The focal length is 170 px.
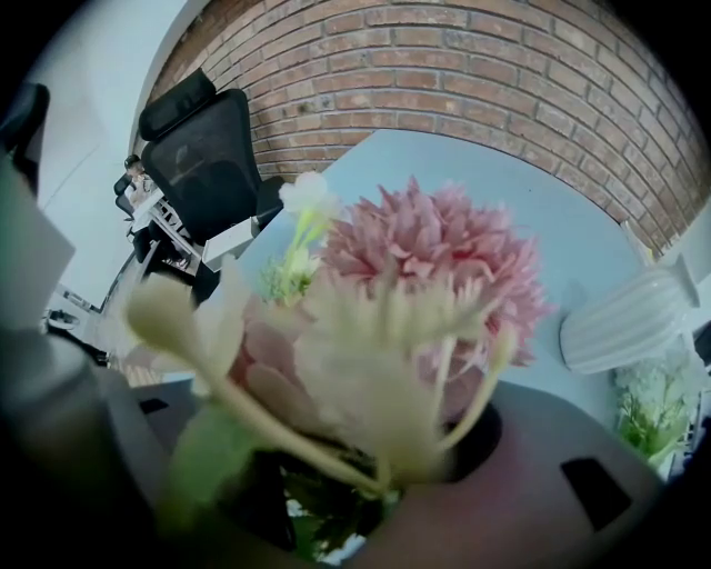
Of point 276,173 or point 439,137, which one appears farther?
point 276,173

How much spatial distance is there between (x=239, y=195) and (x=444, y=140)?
757 mm

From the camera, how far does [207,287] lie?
56.5 centimetres

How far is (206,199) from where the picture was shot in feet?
1.79

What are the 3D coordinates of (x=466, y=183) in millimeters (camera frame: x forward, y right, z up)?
(217, 179, 150)

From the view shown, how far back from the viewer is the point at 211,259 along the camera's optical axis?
551 millimetres

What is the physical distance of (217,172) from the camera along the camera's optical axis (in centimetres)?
49.4

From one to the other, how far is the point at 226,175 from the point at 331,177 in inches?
23.11

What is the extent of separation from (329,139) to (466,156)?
0.45m

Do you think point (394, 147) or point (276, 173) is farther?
point (276, 173)

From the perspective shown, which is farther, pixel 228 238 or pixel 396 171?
pixel 228 238

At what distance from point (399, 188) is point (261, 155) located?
803 millimetres

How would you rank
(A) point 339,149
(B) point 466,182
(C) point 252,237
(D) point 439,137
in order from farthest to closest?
(C) point 252,237
(A) point 339,149
(D) point 439,137
(B) point 466,182

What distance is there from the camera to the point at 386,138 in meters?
0.35

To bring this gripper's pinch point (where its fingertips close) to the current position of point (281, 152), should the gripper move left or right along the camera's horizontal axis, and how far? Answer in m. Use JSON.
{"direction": "left", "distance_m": 0.305}

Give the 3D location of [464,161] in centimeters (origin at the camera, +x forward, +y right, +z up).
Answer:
(26.1, 22.5, 23.5)

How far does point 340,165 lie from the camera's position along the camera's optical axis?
0.28 m

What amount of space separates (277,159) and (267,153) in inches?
2.45

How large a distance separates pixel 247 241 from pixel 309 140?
0.45 m

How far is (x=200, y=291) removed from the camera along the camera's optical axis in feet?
1.84

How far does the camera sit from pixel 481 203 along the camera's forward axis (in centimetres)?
18.9

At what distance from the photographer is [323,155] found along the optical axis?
550 millimetres

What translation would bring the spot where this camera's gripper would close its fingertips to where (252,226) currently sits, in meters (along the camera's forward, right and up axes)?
(0.519, -0.413, 0.271)

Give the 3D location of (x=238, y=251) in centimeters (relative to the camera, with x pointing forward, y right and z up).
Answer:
(58.4, -45.3, 10.5)

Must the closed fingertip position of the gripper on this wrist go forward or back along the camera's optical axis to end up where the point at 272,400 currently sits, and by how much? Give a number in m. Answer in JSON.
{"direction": "back", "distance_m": 0.060}

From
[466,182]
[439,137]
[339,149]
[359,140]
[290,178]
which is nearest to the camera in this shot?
[466,182]

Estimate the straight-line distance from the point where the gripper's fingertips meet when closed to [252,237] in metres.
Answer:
0.64
